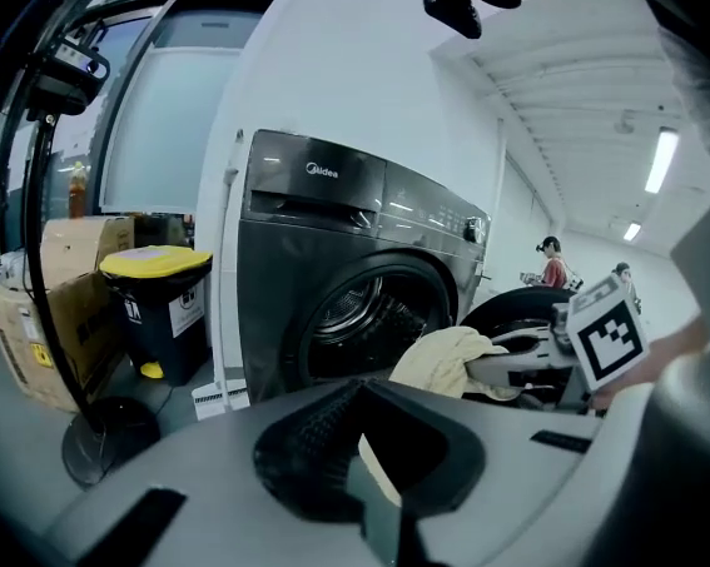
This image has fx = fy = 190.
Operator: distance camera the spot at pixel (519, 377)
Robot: 0.140 m
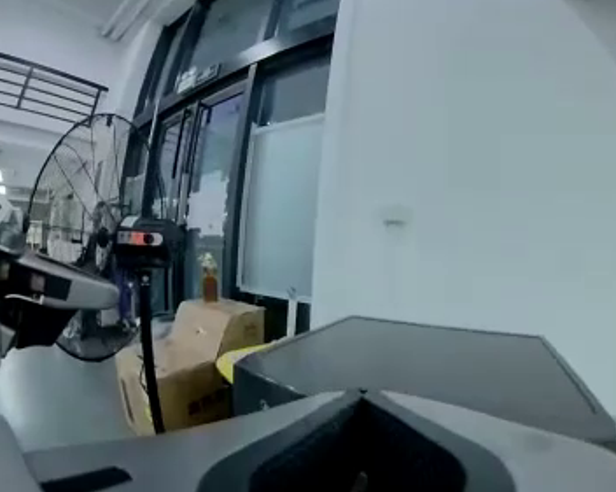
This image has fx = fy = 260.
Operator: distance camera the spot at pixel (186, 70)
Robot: 3.045 m
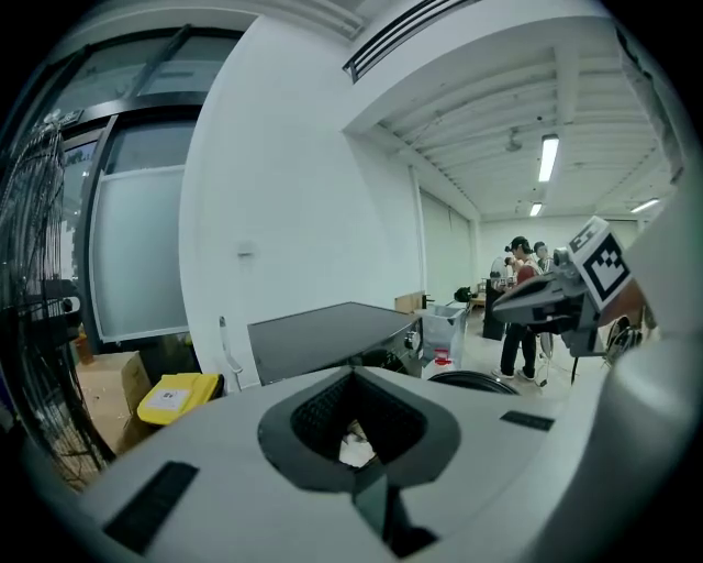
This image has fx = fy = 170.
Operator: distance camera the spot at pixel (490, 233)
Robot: 4.339 m
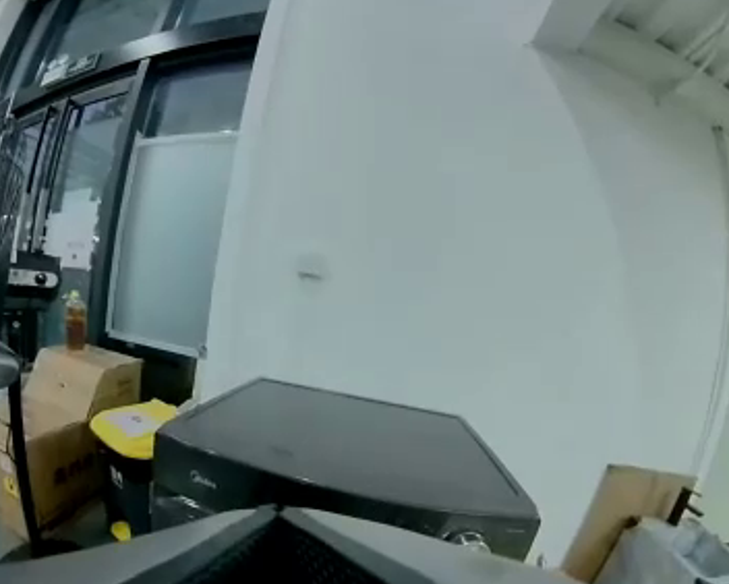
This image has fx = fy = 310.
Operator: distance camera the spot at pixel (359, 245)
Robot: 1.139 m
